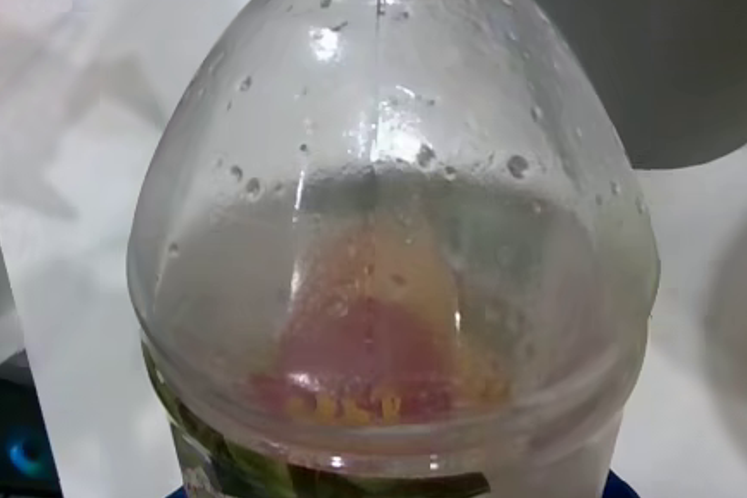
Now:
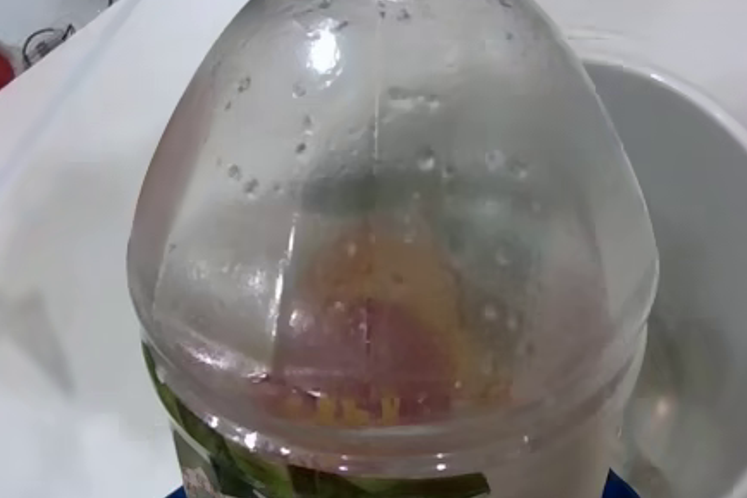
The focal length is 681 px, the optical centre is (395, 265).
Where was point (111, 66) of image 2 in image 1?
out of view
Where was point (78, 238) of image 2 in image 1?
[178, 8]
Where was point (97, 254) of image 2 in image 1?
[197, 17]
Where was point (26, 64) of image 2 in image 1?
hidden
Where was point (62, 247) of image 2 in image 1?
[163, 17]
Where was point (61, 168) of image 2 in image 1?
out of view
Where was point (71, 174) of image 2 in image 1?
out of view
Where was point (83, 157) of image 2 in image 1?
out of view
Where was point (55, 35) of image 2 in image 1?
out of view
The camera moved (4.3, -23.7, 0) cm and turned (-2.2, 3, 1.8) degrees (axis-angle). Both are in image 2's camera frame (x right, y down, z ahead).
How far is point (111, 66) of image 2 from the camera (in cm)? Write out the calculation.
Match in image 1: out of view, so can't triangulate
Depth by eye ~ 68.6 cm
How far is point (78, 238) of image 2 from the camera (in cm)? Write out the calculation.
Match in image 1: (178, 8)
Lens distortion: small
Without the rotation = (178, 8) rotated by (2.2, -3, -1.8) degrees = (126, -20)
Shift in y = -20 - 238 = -258 px
Pixels from centre = -20 - 265 = -285 px
Depth = (focal length * move down - pixels from centre * move ahead) / shift = (681 * (-23.7) - (-285) * 0) / (-258) = (-16139.7 - 0) / (-258) = -16139.7 / (-258) = 62.6 cm
